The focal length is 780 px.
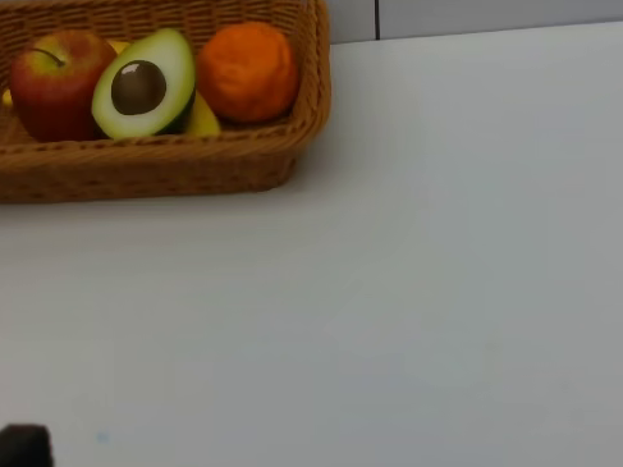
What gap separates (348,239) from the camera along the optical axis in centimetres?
52.4

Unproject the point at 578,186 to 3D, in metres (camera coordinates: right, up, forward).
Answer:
(0.188, 0.033, 0.546)

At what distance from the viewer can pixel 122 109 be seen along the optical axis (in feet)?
1.708

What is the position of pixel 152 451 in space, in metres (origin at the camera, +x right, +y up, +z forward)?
(-0.086, -0.118, 0.423)

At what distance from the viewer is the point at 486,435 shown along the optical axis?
16.35 inches

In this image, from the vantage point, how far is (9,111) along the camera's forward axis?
2.109ft

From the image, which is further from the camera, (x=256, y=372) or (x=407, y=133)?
(x=407, y=133)

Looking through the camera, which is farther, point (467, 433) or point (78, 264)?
point (78, 264)

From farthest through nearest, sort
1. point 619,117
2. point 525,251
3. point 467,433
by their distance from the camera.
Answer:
point 619,117
point 525,251
point 467,433

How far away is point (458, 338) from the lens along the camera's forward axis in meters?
0.462

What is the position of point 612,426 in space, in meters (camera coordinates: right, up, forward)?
(0.162, -0.104, 0.414)

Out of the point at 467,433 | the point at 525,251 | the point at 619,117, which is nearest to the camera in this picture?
the point at 467,433

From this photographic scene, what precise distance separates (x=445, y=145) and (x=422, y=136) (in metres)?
0.020

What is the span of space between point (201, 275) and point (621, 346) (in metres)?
0.262

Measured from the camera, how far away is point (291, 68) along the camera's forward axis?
1.878 feet

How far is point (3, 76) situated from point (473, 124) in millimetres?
383

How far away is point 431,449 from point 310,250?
0.537ft

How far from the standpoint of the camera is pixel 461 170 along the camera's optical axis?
1.853 feet

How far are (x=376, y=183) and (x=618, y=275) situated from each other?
0.176m

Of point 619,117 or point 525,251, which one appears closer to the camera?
point 525,251

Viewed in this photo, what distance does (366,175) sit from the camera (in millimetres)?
567

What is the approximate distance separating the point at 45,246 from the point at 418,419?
0.914 feet

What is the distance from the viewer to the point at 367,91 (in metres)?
0.639
